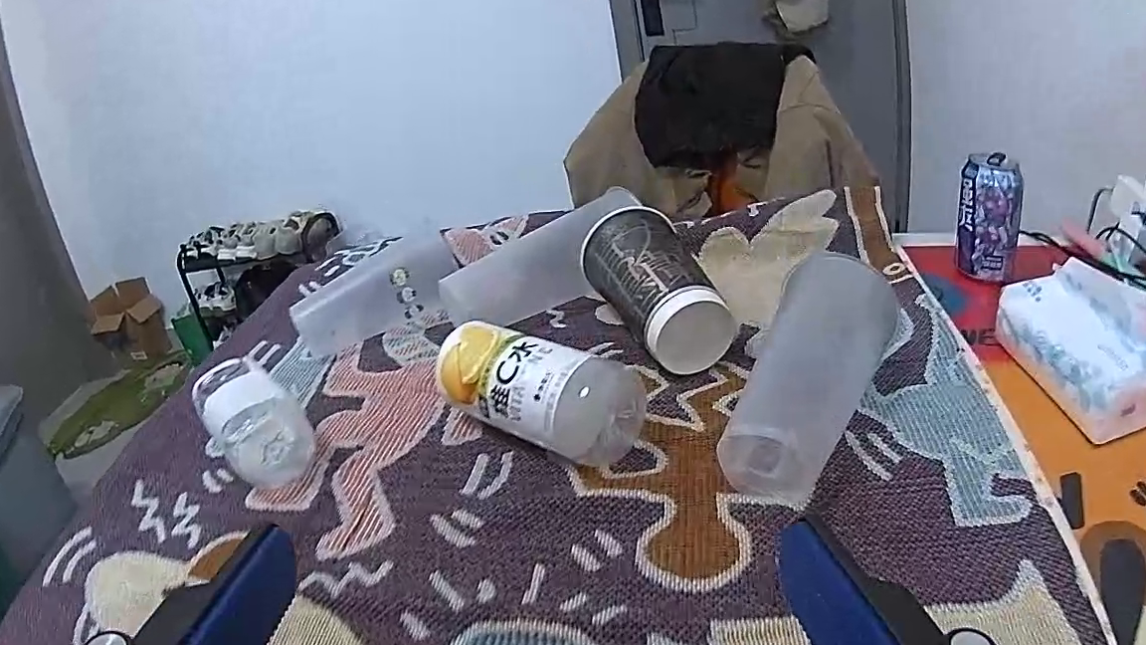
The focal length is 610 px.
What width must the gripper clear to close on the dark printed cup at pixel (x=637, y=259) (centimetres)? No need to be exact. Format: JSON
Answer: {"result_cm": 7}
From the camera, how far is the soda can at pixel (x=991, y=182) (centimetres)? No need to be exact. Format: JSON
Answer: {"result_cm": 42}
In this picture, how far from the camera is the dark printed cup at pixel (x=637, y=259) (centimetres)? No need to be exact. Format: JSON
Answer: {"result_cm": 45}
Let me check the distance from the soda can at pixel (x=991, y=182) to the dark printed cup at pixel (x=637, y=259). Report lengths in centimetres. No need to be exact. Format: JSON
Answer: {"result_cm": 34}
